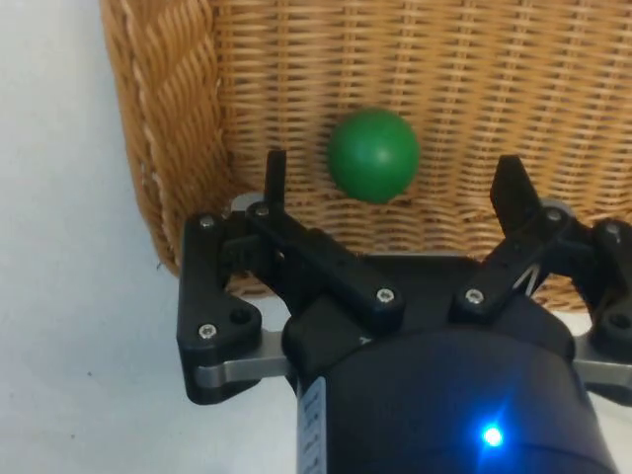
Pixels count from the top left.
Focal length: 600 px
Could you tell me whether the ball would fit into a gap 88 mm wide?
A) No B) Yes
B
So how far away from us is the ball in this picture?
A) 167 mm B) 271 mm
B
